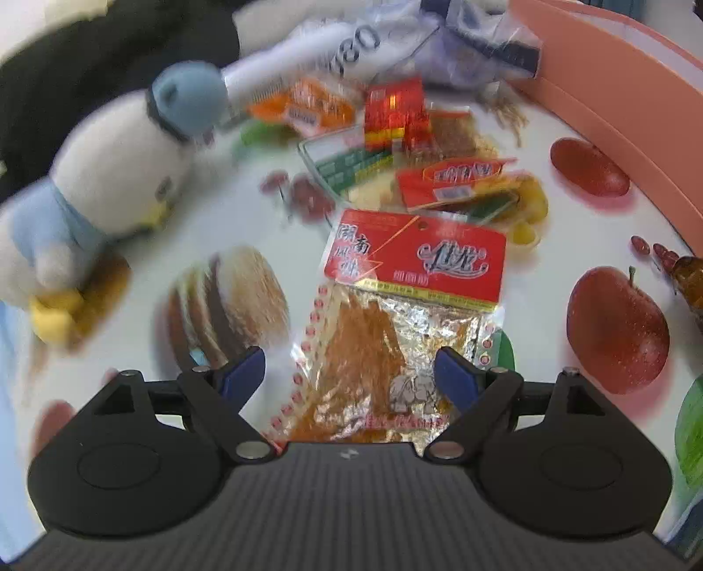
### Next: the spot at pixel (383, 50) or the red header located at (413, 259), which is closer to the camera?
red header located at (413, 259)

